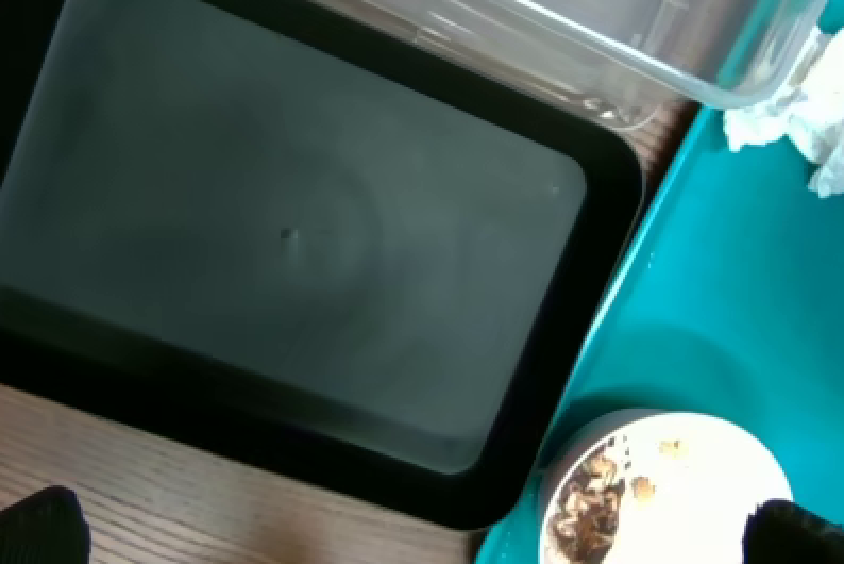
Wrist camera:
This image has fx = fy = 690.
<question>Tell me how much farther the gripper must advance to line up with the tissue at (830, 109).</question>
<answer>Around 246 millimeters.</answer>
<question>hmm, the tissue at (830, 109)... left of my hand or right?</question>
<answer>Right.</answer>
